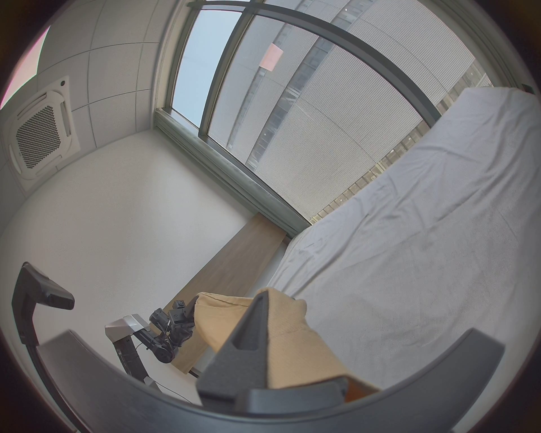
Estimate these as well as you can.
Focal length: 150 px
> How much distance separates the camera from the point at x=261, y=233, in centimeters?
The depth is 144.1 centimeters.
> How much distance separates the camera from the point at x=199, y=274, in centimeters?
The depth is 99.6 centimeters.
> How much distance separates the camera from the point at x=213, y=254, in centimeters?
The depth is 117.4 centimeters.
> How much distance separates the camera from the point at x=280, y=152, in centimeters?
The depth is 128.0 centimeters.
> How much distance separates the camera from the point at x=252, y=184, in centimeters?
The depth is 140.7 centimeters.
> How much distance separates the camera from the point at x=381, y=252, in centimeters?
The depth is 41.7 centimeters.
